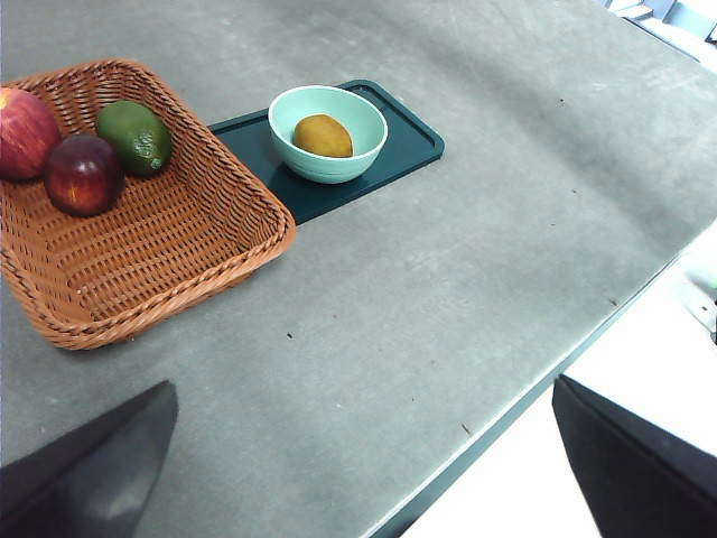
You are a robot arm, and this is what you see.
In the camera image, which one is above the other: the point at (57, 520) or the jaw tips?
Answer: the jaw tips
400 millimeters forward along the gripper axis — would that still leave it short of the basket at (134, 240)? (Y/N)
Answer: N
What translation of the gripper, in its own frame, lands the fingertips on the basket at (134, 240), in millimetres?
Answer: left: 201 millimeters, then down: 60 millimeters, then forward: 317 millimeters
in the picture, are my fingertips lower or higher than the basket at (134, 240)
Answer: lower
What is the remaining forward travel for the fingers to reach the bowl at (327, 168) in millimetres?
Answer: approximately 401 millimeters
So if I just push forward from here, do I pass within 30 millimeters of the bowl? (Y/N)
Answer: N
